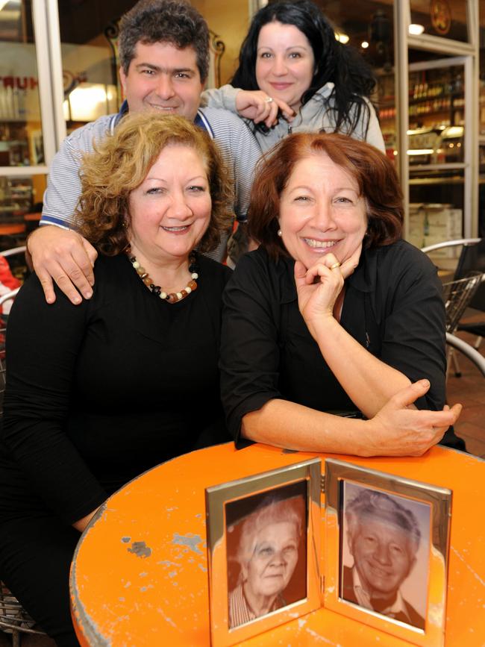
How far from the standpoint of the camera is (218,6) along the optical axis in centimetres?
471

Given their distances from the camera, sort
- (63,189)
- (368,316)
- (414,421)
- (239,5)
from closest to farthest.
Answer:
(414,421), (368,316), (63,189), (239,5)

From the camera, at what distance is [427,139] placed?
21.8ft

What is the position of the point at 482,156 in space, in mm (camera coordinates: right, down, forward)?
(2646, -1843, 7086)

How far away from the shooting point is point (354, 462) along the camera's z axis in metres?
1.35

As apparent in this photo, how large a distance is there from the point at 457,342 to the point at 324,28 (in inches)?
49.6

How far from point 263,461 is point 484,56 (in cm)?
695

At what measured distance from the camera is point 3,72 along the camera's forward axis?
4070mm

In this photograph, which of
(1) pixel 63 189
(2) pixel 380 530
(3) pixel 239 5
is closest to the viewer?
(2) pixel 380 530

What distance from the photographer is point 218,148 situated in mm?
1871

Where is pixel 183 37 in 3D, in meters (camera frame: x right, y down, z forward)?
(-0.19, -0.94, 2.11)

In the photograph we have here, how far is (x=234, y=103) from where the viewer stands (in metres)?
2.40

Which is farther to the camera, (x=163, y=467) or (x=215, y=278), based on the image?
(x=215, y=278)

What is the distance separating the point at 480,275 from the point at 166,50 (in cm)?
175

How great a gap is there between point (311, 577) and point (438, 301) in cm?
89

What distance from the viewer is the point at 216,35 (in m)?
4.78

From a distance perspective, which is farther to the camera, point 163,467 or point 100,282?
point 100,282

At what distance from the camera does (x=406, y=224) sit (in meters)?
6.44

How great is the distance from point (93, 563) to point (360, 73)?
6.88 feet

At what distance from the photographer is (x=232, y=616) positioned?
853mm

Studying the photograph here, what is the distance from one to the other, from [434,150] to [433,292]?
5582 millimetres

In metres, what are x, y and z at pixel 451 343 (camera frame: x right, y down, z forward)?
(0.71, 0.07, 2.19)
